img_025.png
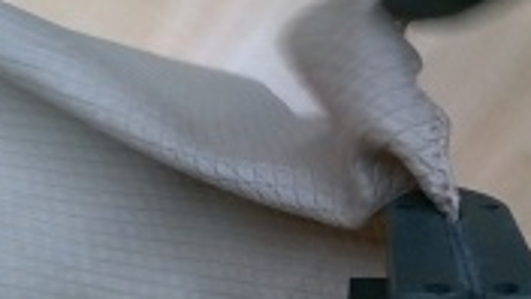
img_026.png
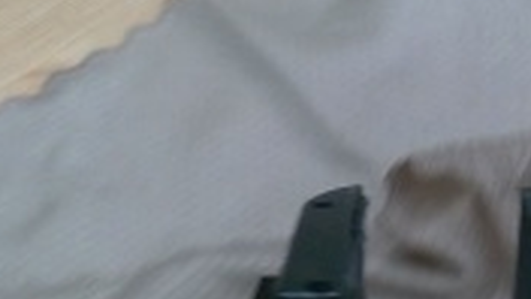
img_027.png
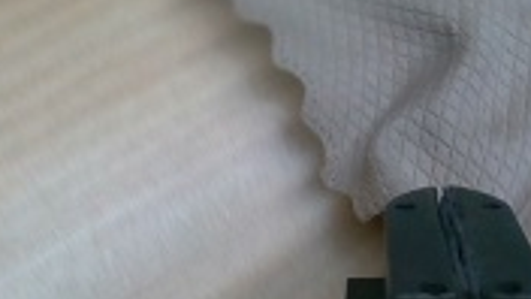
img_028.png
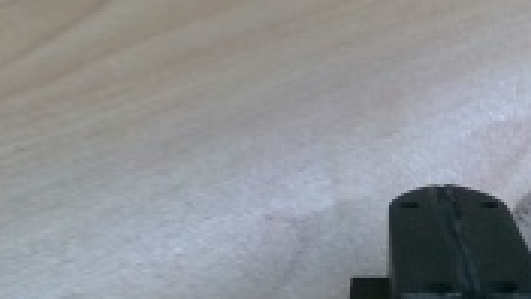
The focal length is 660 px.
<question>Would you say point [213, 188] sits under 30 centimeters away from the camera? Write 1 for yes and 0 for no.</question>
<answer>1</answer>
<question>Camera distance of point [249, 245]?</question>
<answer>About 12.2 centimeters.</answer>
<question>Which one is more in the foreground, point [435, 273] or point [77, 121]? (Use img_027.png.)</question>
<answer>Point [435, 273] is nearer the lens.</answer>
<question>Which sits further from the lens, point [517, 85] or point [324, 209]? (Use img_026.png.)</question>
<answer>Point [517, 85] is further away.</answer>
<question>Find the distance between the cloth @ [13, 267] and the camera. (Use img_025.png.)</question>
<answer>Around 16.5 centimeters.</answer>
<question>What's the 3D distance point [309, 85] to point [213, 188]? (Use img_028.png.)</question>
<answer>Looks like 2.9 centimeters.</answer>
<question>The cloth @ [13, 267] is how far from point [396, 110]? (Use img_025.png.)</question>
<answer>Somewhere around 10.9 centimeters.</answer>
